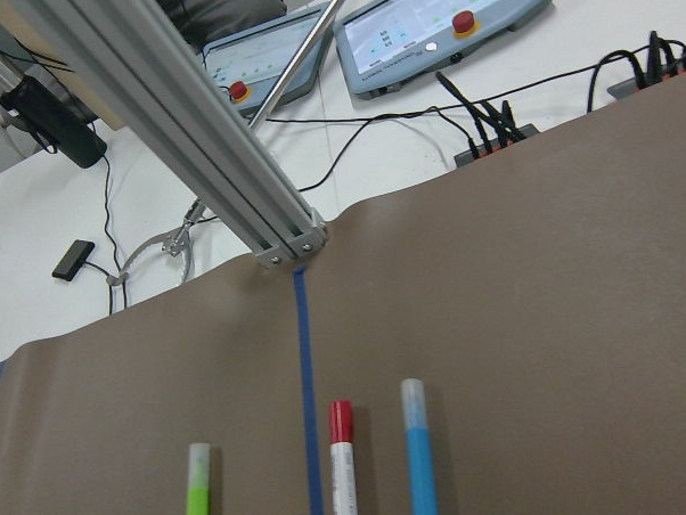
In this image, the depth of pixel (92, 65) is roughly 0.334m.
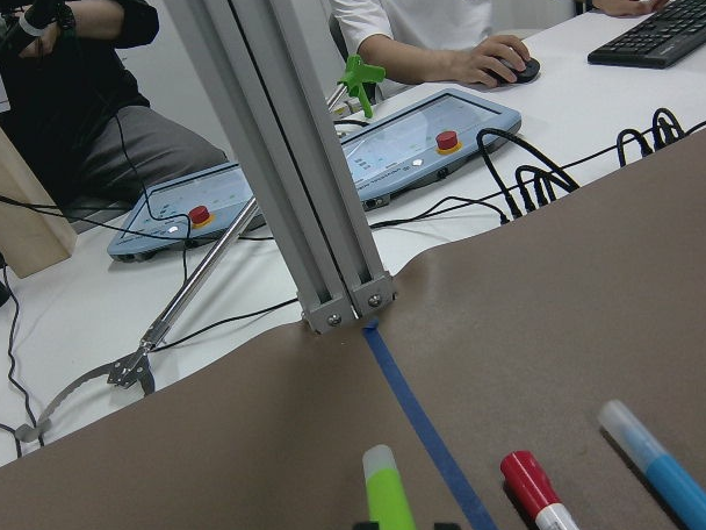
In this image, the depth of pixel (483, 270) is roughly 0.397m.
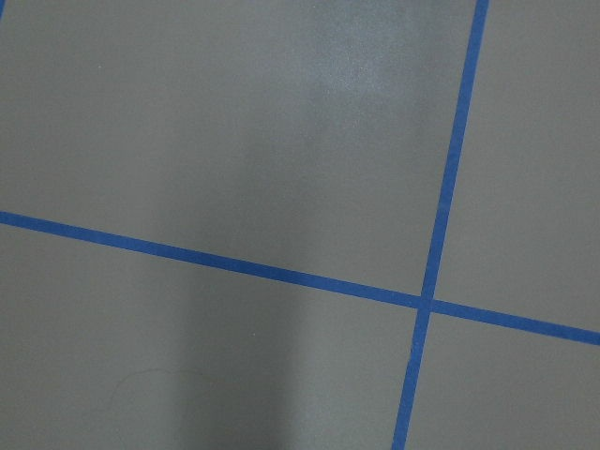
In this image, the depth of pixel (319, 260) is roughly 0.350m.
